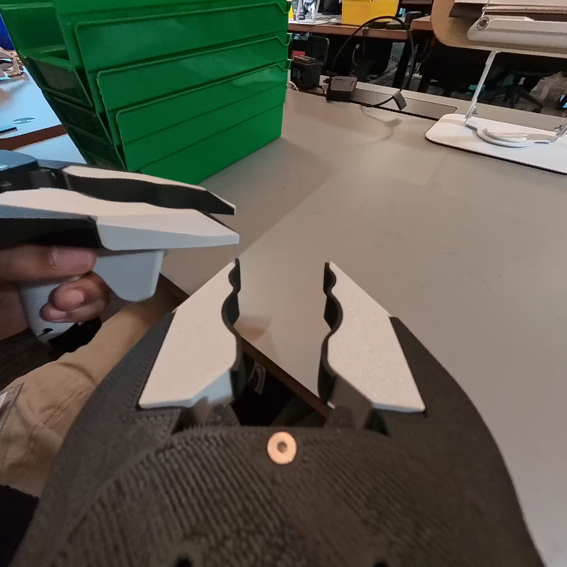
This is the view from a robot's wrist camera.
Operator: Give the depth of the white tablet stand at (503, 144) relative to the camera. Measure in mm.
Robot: around 389 mm
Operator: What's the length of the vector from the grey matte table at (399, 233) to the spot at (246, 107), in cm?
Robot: around 26.7 cm
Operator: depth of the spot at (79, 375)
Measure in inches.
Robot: around 9.8 in
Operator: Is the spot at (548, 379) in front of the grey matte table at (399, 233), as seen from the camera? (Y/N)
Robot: Y
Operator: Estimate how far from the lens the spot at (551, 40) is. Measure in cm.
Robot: around 27.4 cm
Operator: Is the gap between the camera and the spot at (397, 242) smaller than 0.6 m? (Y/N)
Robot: Y
